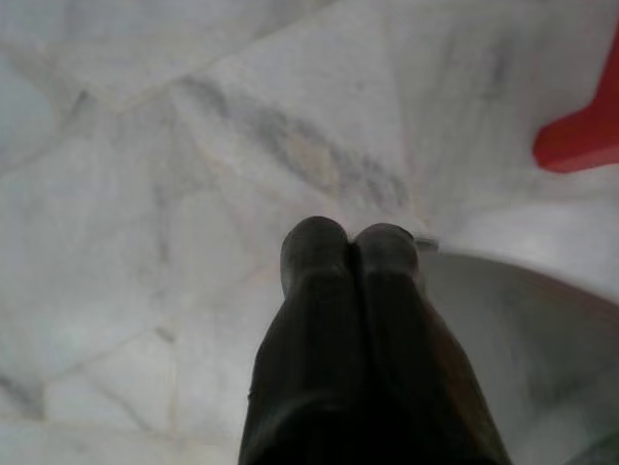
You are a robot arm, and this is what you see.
camera depth of point (516, 74) = 620 millimetres
point (252, 119) / point (327, 148) distance = 119 millimetres
point (229, 34) distance from point (355, 25) = 188 millimetres
point-to-point distance point (143, 424)–point (516, 74) = 777 millimetres
camera range to point (327, 148) = 625 millimetres
point (252, 119) camera depth = 624 millimetres
point (355, 25) depth = 615 millimetres
